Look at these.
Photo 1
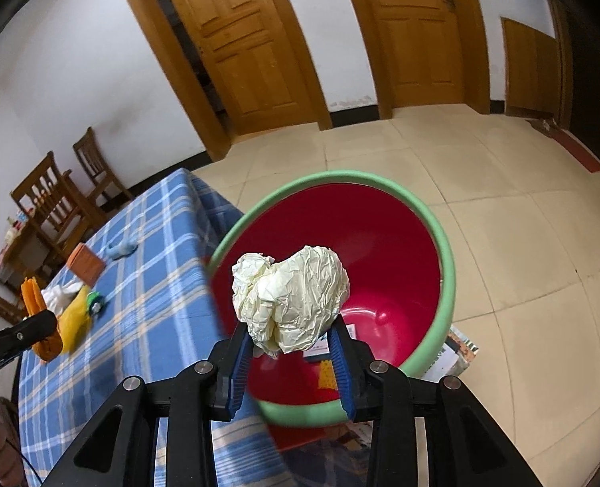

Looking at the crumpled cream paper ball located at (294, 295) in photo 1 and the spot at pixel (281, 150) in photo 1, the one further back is the spot at pixel (281, 150) in photo 1.
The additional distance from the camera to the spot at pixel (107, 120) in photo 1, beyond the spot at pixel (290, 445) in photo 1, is 125.8 centimetres.
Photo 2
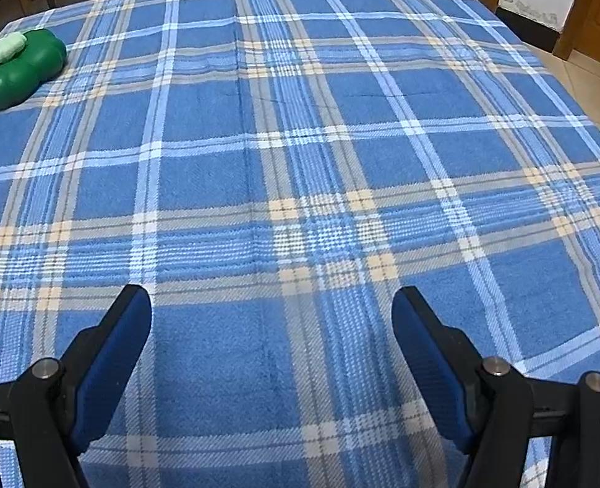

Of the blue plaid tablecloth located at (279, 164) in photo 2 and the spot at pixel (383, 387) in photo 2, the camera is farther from the blue plaid tablecloth located at (279, 164) in photo 2.
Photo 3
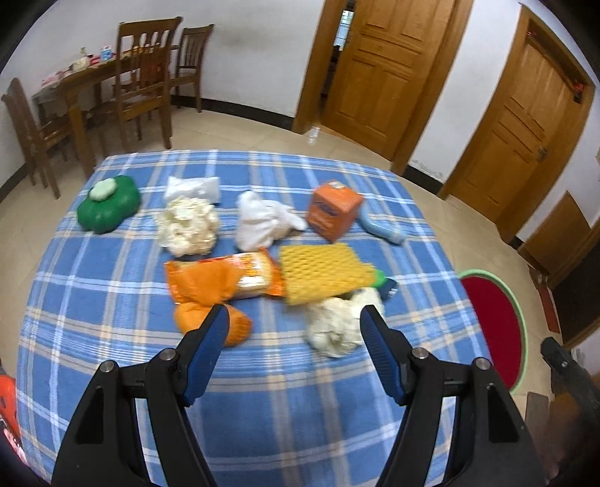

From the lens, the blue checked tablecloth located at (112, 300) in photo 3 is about 16.3 centimetres away.
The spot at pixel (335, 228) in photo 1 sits 30.8 centimetres from the camera.
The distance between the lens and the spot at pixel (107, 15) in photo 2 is 28.8 centimetres.
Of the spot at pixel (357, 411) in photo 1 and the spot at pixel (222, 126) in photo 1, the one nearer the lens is the spot at pixel (357, 411) in photo 1.
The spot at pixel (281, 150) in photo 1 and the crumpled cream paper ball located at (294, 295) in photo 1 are 167.6 centimetres apart.
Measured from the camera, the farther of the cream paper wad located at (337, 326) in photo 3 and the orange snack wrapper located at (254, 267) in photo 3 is the orange snack wrapper.
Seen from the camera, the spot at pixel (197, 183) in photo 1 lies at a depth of 44.1 centimetres.
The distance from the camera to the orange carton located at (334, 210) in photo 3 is 23.6 centimetres.
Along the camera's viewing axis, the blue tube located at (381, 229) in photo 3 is 27.9 centimetres out.
